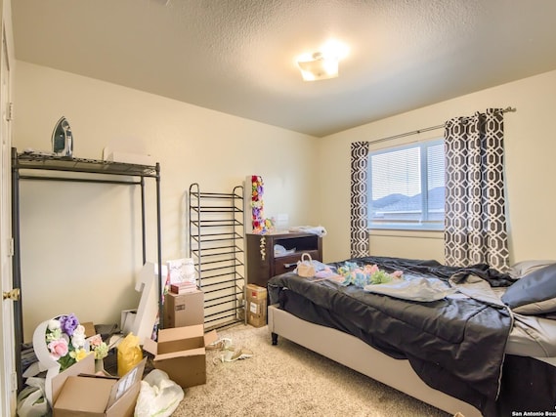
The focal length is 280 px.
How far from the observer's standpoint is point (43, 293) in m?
2.23

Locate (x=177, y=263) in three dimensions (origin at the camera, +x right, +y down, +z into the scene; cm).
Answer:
(-100, 55, 279)

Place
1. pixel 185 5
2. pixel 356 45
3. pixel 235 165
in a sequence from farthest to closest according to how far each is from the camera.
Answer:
pixel 235 165, pixel 356 45, pixel 185 5

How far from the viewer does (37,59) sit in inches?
85.5

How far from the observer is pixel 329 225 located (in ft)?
14.2

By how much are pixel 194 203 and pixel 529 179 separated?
333cm

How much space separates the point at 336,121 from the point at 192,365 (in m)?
3.21

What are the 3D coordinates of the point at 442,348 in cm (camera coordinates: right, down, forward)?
(89, 76, 149)

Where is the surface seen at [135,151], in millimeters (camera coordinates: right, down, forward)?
(-1354, -539, 2673)

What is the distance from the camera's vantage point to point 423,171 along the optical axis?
3304 mm

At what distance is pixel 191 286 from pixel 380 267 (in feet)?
6.18

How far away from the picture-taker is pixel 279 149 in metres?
3.98

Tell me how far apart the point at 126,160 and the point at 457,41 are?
2.72 meters

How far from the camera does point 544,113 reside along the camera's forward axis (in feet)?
8.10

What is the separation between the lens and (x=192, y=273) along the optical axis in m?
2.85

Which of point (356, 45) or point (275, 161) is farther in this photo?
point (275, 161)

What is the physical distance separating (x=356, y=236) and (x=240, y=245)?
62.3 inches

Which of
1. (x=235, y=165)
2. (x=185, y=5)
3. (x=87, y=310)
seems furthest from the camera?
(x=235, y=165)

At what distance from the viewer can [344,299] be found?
2.00m

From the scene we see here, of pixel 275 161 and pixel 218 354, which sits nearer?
pixel 218 354

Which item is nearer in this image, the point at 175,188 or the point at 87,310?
the point at 87,310

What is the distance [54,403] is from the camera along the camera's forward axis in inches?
60.8

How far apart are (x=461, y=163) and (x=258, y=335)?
2.76 meters
